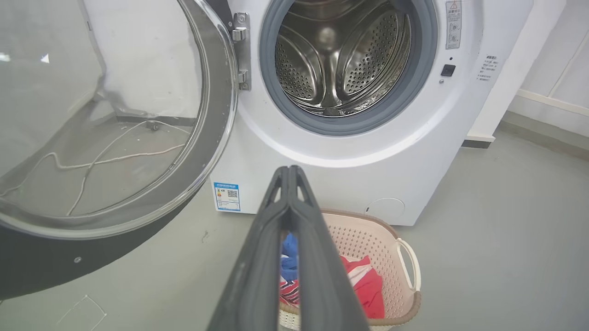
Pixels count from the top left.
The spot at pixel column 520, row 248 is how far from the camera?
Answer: 67.5 cm.
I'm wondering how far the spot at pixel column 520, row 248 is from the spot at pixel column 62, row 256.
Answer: 109.6 cm.
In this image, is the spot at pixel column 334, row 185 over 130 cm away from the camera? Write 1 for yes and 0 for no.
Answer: 0
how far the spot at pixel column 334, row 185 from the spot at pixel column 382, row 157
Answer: 14.1 cm.
